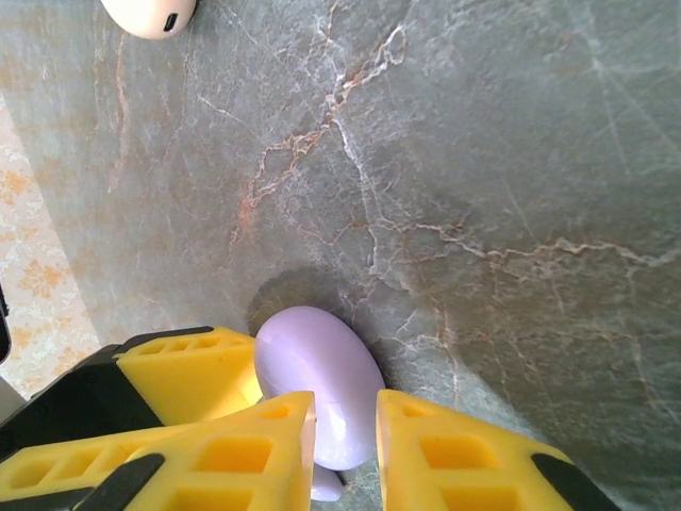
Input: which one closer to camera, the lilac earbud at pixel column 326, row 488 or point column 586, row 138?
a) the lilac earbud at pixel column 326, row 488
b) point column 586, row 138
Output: b) point column 586, row 138
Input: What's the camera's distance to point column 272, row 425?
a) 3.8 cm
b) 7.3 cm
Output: b) 7.3 cm
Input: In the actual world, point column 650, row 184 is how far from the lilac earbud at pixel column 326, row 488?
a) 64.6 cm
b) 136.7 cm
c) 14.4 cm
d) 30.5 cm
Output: c) 14.4 cm
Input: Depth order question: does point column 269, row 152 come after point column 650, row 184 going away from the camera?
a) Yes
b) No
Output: a) Yes
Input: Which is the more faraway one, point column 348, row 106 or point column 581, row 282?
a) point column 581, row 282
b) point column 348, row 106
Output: b) point column 348, row 106
